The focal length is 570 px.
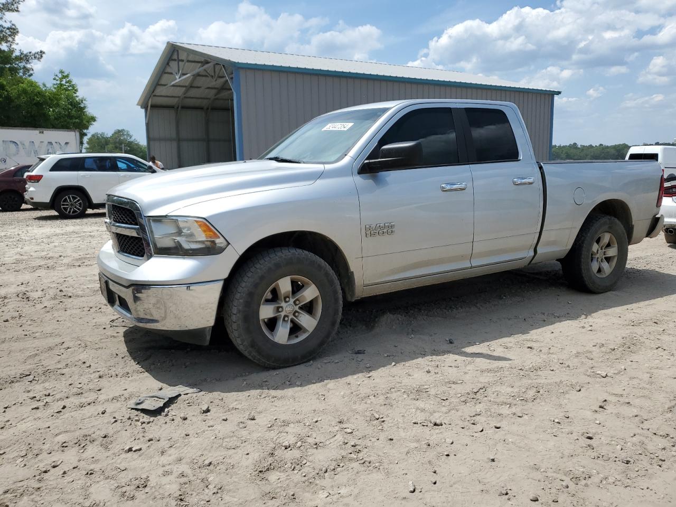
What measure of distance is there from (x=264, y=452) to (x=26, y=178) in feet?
49.2

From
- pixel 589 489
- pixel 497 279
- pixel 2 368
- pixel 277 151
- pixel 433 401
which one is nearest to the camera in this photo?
pixel 589 489

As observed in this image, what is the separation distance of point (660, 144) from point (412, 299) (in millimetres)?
12720

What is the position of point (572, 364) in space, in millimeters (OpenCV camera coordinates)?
(1702, 802, 4137)

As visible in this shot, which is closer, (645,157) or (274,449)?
(274,449)

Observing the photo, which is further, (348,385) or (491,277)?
(491,277)

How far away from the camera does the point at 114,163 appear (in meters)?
16.0

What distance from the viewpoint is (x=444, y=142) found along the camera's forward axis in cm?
498

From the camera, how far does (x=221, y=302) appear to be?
4.02 metres

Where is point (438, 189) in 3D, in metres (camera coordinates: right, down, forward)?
(0.83, -0.53, 4.72)

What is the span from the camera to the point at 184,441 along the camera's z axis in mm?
3104

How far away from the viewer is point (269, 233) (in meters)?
3.95

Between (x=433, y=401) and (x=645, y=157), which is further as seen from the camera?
(x=645, y=157)

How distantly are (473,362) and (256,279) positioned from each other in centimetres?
169

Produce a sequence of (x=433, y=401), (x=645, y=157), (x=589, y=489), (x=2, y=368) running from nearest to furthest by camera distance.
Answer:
(x=589, y=489) < (x=433, y=401) < (x=2, y=368) < (x=645, y=157)

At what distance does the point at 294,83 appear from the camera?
1683 centimetres

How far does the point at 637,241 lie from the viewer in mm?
6547

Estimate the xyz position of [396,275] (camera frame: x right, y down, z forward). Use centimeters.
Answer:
(47, 18, 462)

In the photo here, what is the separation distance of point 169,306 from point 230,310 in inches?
15.6

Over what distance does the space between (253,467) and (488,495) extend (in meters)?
1.12

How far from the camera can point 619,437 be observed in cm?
308

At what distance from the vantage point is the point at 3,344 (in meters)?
4.65

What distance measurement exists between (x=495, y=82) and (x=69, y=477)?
22.7 m
